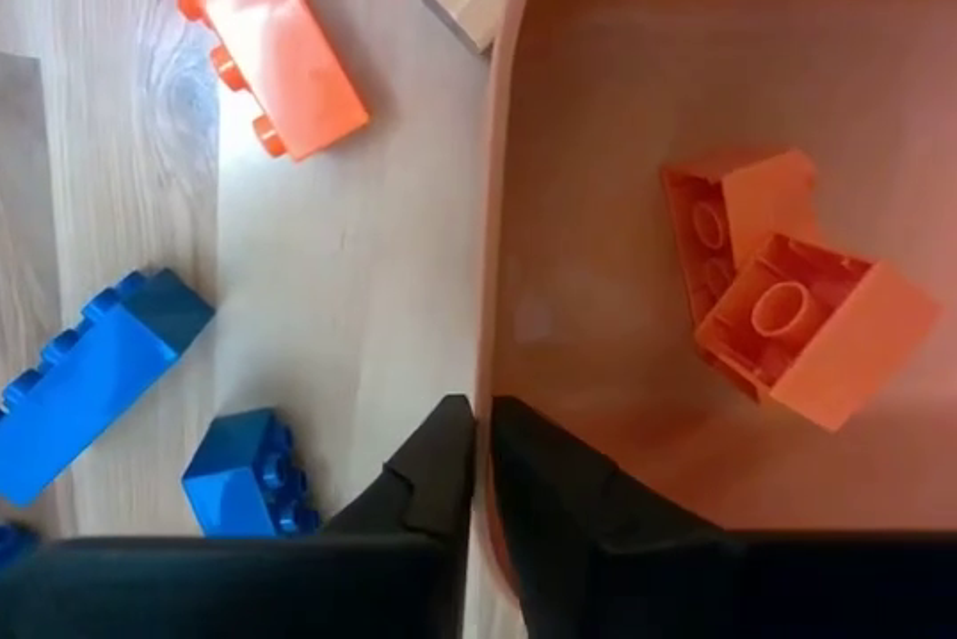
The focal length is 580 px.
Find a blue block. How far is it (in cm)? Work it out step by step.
Position in the image: (109, 356)
Opposite edges: (46, 347), (116, 417)
Size in pixels = √((116 - 46)² + (417 - 347)²) = 99 px
Physical size ≈ 2.4 cm
Distance from the camera = focal length × physical size / size in pixels = 580 × 2.4 / 99 = 14.1 cm
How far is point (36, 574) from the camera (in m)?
0.035
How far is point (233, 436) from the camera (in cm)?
16.9
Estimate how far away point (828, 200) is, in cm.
16.8
